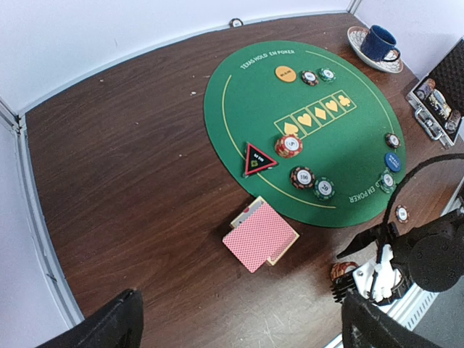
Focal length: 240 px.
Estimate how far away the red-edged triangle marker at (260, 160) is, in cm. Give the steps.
Actual span ~ 5.4 cm
Opposite edges: (245, 159), (276, 162)
Span in pixels = sqrt((276 - 245)**2 + (162 - 159)**2) = 31 px
Distance = focal length * actual span / span in pixels = 240 * 5.4 / 31 = 41.8 cm
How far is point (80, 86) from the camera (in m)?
0.436
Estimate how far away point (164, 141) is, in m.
0.416
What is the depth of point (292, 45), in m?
0.565
